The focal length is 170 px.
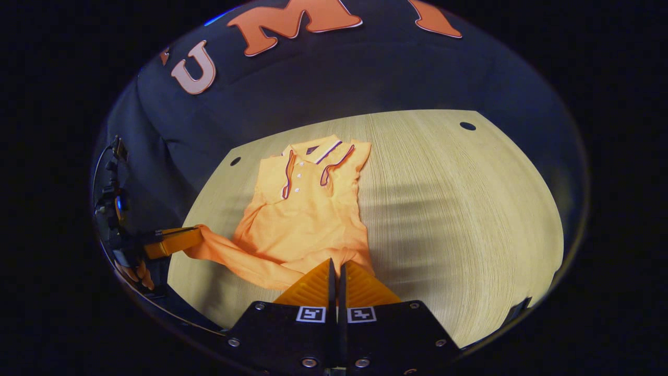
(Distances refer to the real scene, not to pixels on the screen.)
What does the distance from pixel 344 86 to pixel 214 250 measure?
550 mm

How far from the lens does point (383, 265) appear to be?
0.208m

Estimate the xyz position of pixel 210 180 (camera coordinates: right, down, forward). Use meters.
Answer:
(-0.488, -0.050, 0.526)

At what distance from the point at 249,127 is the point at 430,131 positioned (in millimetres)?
640

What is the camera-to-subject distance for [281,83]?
1.293 ft

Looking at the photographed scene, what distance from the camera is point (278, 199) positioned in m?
0.338

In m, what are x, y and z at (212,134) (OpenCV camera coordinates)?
(-0.528, -0.281, 0.542)

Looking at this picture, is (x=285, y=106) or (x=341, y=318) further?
(x=285, y=106)

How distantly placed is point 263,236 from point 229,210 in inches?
6.71

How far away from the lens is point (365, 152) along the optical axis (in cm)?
36.2

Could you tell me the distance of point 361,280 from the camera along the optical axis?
0.106 metres

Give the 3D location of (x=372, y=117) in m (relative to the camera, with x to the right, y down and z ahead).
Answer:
(0.122, -0.273, 0.484)

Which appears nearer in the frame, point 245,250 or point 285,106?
point 245,250

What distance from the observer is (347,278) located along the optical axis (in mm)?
109

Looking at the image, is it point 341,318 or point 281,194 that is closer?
point 341,318

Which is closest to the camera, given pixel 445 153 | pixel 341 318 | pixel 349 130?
pixel 341 318

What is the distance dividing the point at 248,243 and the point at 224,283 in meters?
0.118

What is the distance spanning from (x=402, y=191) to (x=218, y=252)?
0.320 metres

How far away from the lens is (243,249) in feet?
0.901

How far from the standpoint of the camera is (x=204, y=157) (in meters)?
0.596

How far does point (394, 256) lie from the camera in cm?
21.1

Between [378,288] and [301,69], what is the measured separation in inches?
21.81

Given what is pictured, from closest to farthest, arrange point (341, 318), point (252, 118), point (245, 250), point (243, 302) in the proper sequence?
point (341, 318) → point (243, 302) → point (245, 250) → point (252, 118)
